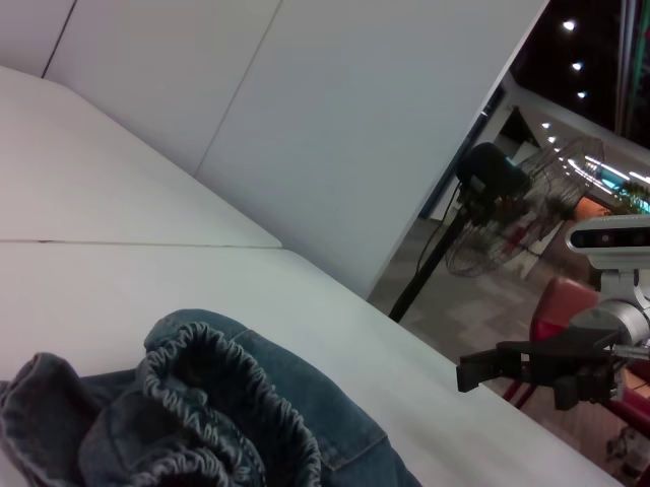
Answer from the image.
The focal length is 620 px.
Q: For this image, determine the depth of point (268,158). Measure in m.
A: 1.034 meters
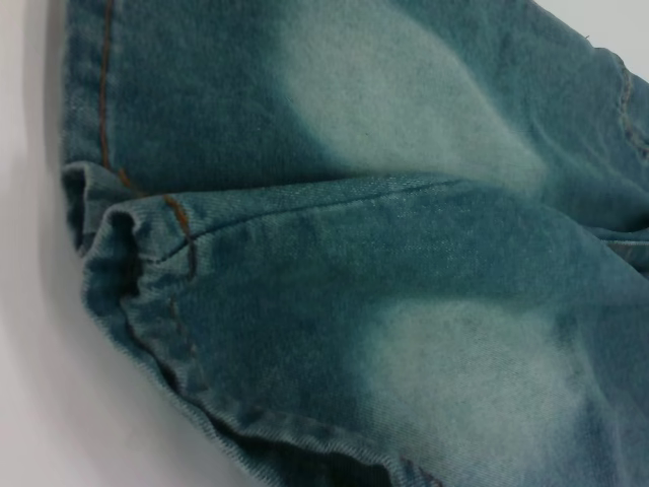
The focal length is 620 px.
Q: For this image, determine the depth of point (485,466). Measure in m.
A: 0.247 meters
